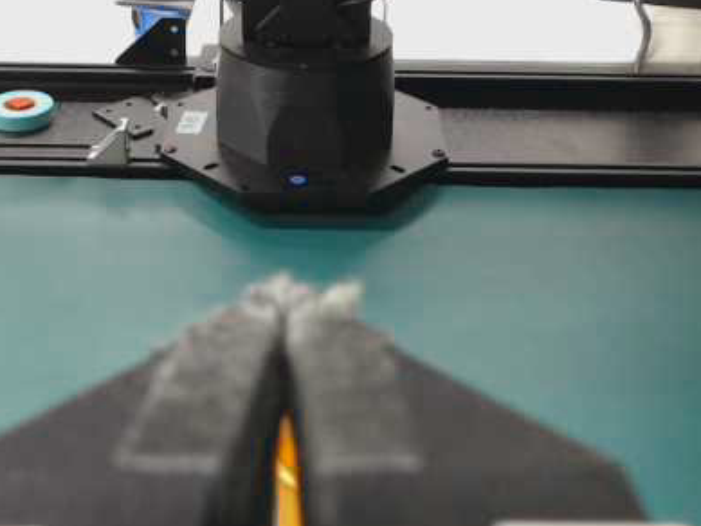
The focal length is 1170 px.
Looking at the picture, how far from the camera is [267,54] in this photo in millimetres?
740

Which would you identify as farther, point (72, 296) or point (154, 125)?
point (154, 125)

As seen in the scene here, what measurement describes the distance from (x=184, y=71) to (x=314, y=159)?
217 millimetres

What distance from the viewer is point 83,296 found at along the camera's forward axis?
26.29 inches

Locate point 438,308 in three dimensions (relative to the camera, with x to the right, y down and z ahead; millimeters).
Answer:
(52, 27, 688)

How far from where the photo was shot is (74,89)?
91.4cm

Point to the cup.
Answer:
(287, 501)

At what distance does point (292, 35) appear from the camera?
729 mm

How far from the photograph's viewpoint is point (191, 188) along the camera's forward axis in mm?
792

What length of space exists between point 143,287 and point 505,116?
372 millimetres

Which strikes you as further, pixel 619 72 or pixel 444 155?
pixel 619 72

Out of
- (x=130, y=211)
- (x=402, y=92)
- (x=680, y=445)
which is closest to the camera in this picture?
(x=680, y=445)

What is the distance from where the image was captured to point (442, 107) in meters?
0.94

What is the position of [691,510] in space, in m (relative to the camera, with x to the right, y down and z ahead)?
(0.160, 0.116, 0.555)

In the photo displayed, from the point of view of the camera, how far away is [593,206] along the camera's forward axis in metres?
0.82

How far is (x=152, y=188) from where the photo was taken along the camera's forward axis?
2.582 feet

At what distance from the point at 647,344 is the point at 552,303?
6.2 cm

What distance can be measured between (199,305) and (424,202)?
0.656 feet
